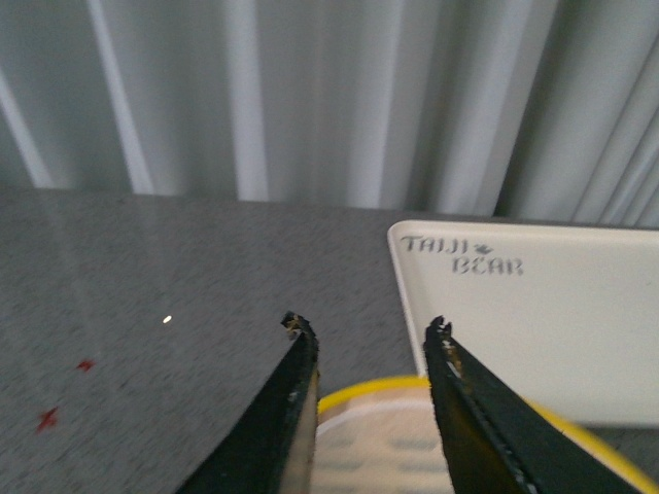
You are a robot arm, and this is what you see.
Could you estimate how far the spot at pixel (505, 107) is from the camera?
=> ~47.8 cm
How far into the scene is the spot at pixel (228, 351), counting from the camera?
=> ~34.2 cm
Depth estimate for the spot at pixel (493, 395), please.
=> ~7.3 cm
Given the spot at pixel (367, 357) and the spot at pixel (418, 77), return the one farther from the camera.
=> the spot at pixel (418, 77)
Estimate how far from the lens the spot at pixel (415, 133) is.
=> ~51.0 cm
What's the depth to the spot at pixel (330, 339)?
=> ~35.7 cm
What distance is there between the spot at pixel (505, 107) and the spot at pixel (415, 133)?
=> ~10.6 cm
